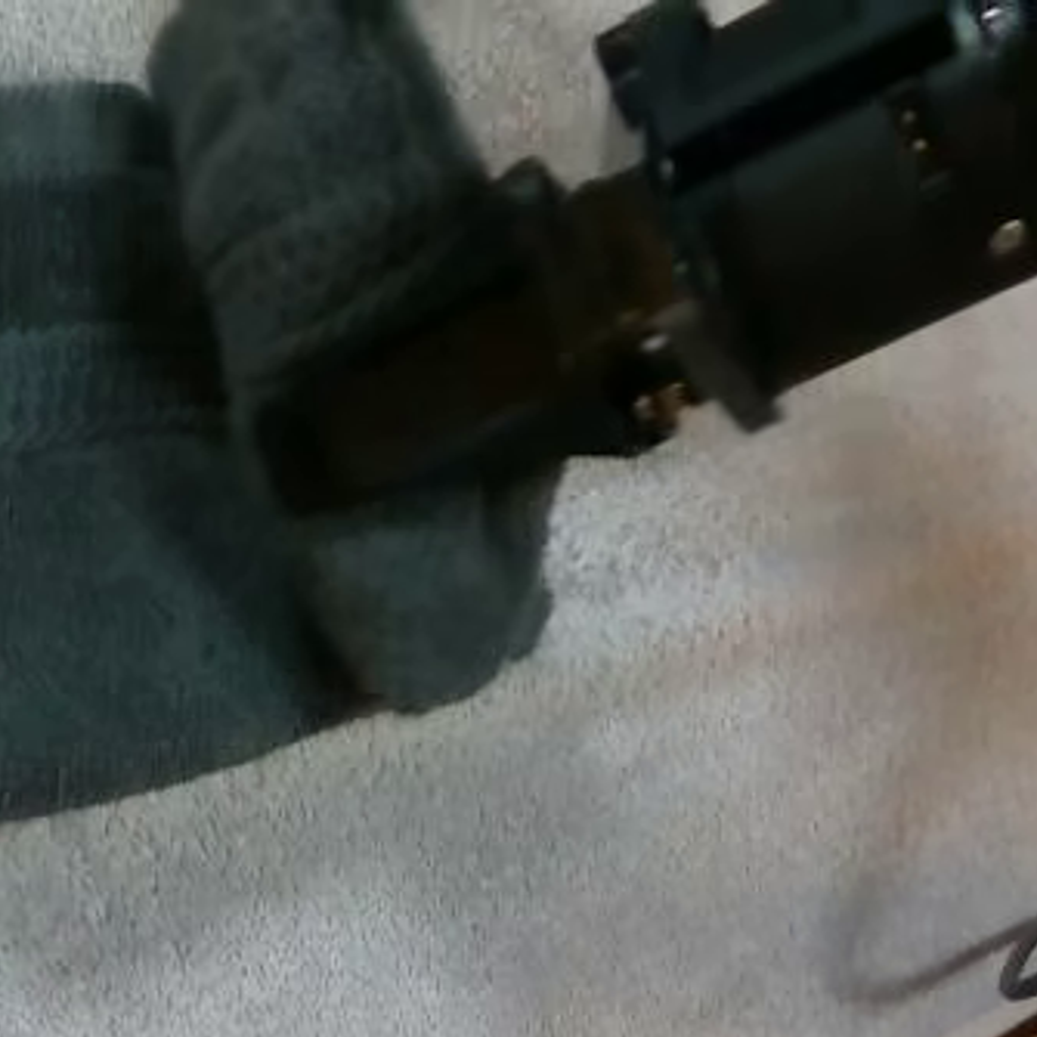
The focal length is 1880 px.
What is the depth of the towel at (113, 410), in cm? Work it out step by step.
Physical size ≈ 14.7 cm
Endpoints: (31, 87), (205, 768)
Apparent size = √((205 - 31)² + (768 - 87)²) = 703 px
Depth = focal length × physical size / apparent size = 1880 × 14.7 / 703 = 39.3 cm
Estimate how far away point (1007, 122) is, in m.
0.282
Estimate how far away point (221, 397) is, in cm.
40.5
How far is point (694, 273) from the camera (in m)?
0.289
